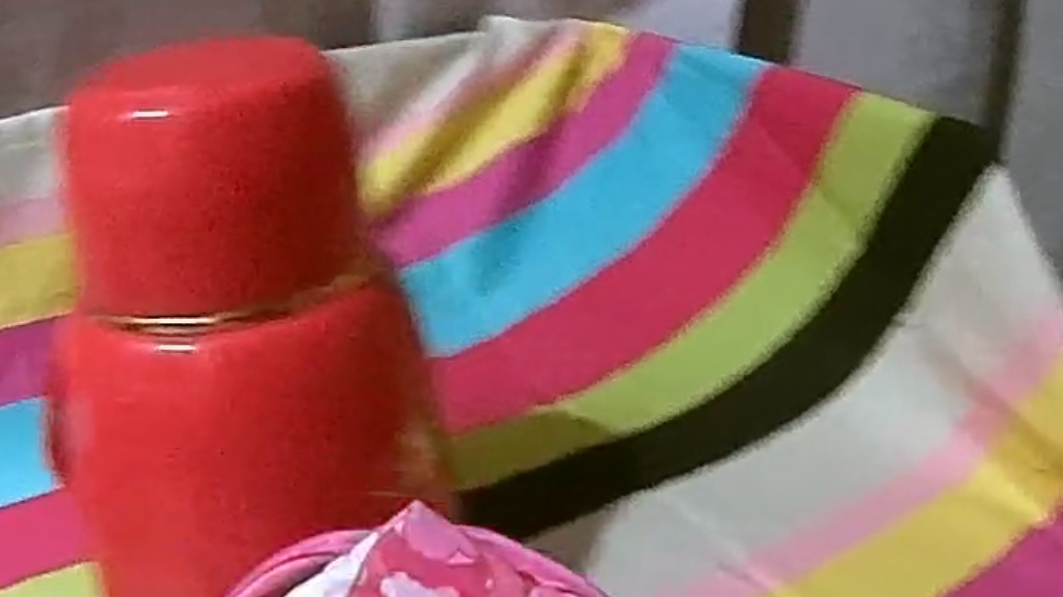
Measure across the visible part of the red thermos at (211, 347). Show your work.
Physical span ~ 10.8 cm
Edges: (52, 398), (399, 289)
Span in pixels = sqrt((399 - 52)**2 + (398 - 289)**2) = 364 px
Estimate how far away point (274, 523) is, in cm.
26.5
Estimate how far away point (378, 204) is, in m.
0.573
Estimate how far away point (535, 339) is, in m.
0.544
